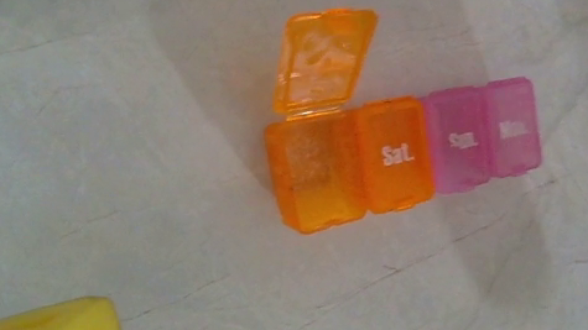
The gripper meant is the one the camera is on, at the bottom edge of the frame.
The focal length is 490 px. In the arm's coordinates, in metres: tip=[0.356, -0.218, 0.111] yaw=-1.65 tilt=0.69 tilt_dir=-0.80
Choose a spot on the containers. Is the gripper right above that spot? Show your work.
Containers: at (397, 156)
Going straight down, the gripper lands at: (240, 249)
Offset right in the image ≈ 0.050 m
Offset up in the image ≈ 0.033 m
Image right, in the arm's axes = (cos(yaw), sin(yaw)) = (cos(-1.65), sin(-1.65)) = (-0.079, -0.997)
Image up, in the arm's axes = (-sin(yaw), cos(yaw)) = (0.997, -0.079)
Move = offset right × image right + offset up × image up = 0.050 × (-0.079, -0.997) + 0.033 × (0.997, -0.079) = (0.029, -0.052) m
New position = tip + move = (0.356, -0.218) + (0.029, -0.052) = (0.385, -0.270) m
Distance to move = √(0.029² + (-0.052)²) = 0.060 m
Lined up (within 0.02 m)? 0.060 ≥ 0.02, so no
